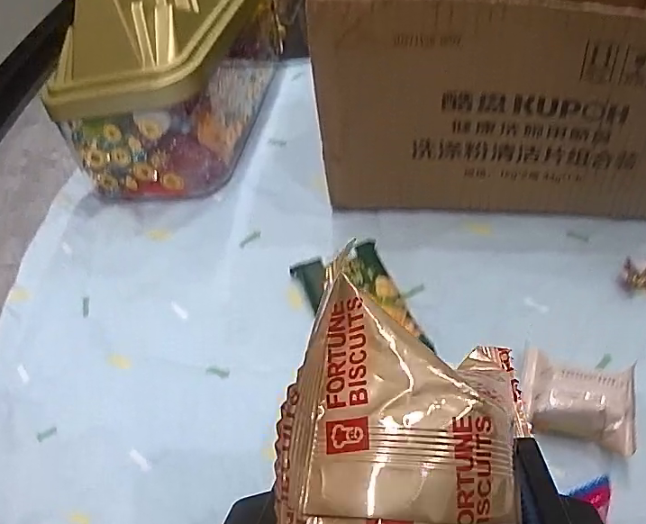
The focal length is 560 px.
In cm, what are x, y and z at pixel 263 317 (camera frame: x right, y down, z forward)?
(-3.4, 3.1, 31.4)

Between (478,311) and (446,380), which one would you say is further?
(478,311)

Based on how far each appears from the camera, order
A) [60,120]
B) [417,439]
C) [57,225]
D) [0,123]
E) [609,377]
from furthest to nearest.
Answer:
[0,123] → [57,225] → [60,120] → [609,377] → [417,439]

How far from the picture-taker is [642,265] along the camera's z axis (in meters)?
0.30

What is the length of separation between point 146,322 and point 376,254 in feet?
0.47

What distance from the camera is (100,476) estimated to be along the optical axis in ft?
0.87

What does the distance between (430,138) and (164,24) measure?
0.18 metres

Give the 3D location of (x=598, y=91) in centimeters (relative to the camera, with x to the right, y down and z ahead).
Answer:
(13.9, -9.2, 25.3)

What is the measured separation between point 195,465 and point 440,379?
203 mm

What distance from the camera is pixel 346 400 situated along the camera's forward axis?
9.3 cm

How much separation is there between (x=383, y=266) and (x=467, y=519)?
0.24 meters

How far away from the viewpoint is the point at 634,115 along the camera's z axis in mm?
259

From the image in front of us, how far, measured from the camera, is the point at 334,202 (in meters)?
0.35

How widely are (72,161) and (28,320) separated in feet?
3.14

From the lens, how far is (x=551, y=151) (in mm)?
291

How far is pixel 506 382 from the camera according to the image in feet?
0.36

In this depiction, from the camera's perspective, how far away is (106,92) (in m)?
0.32

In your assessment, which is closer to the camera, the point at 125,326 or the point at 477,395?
the point at 477,395

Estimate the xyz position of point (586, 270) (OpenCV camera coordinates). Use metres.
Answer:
(0.156, 0.003, 0.303)

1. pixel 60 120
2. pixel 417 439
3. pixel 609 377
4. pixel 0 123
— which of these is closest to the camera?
pixel 417 439

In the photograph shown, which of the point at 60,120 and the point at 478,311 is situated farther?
the point at 60,120

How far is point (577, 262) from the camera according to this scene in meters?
0.31

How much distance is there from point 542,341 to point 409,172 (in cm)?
12.4
